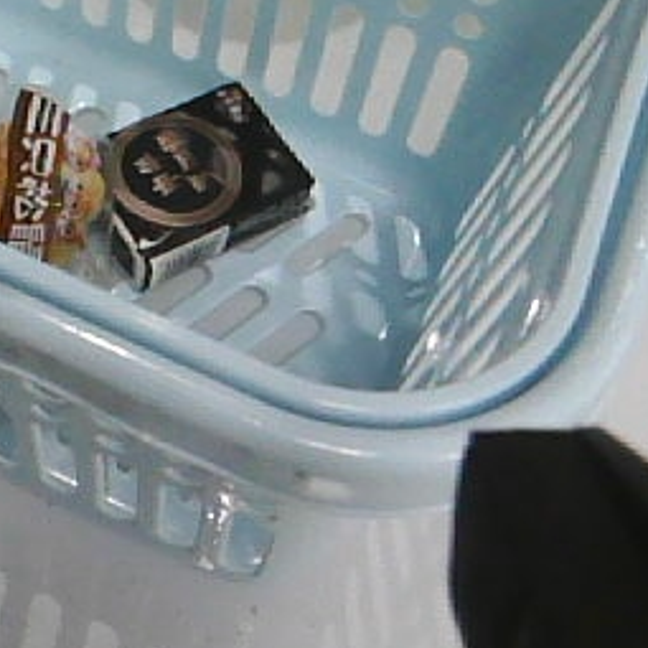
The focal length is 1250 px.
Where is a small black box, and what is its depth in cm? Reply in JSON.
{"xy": [207, 174], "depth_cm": 44.1}
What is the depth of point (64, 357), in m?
0.231
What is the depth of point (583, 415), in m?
0.232
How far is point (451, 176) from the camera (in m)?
0.447
